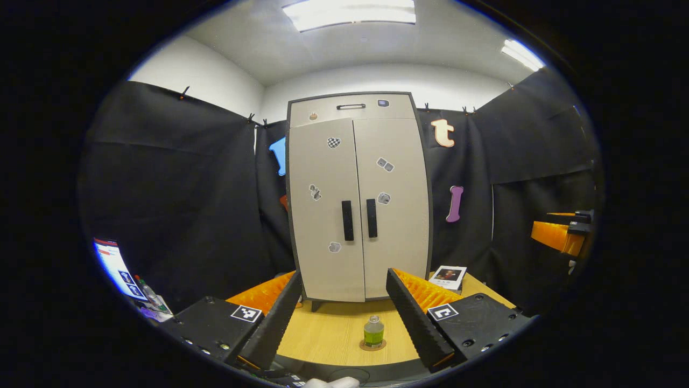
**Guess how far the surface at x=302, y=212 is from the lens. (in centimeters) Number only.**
61.0

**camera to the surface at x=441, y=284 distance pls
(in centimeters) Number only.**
60.1

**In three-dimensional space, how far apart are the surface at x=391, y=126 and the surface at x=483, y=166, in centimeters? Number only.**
107.3

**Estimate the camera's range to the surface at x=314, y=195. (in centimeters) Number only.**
59.5

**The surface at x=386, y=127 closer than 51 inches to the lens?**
yes

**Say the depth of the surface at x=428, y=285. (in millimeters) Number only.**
100

